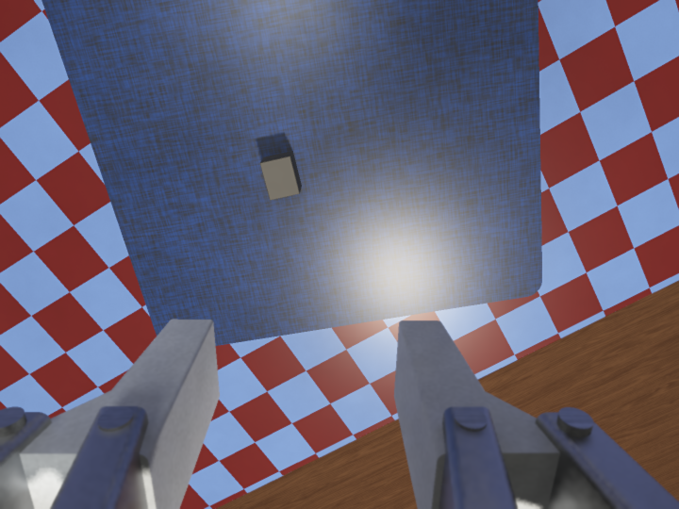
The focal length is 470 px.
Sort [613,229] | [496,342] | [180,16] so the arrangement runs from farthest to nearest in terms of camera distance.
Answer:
[496,342]
[613,229]
[180,16]

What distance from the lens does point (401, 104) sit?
33.4 centimetres

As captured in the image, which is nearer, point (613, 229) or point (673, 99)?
point (673, 99)

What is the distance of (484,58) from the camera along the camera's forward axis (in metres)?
0.325

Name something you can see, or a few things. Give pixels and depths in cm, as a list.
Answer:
- block (281,175): 32.0 cm

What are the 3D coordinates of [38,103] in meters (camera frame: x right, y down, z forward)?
(-0.212, -0.106, 0.328)

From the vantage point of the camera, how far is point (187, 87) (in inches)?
12.84

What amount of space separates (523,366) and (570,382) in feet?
0.500

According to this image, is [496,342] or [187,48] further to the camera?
[496,342]

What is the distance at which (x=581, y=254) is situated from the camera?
377mm

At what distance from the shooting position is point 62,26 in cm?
31.1

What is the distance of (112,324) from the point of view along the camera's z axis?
388 millimetres

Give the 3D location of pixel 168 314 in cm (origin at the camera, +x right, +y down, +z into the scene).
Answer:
(-14.2, 5.0, 38.6)

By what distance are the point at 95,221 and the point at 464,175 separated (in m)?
0.283

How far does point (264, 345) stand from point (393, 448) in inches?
45.31

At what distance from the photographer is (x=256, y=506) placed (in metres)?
1.472

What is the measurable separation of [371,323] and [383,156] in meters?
0.139

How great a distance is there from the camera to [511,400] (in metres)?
1.357
